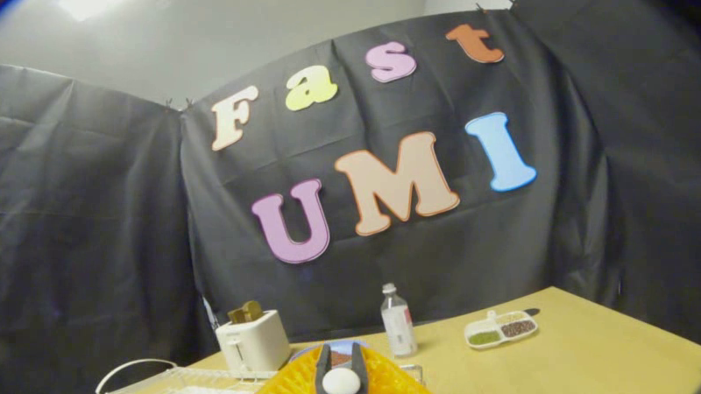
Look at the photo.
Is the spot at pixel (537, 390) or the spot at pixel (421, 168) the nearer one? The spot at pixel (537, 390).
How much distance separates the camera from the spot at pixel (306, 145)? ~102.2 cm.
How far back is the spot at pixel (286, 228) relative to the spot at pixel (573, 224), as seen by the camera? ~32.9 cm.
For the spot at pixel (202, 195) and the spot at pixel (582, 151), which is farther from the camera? The spot at pixel (202, 195).
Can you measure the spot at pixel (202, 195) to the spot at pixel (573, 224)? ~133.3 cm.
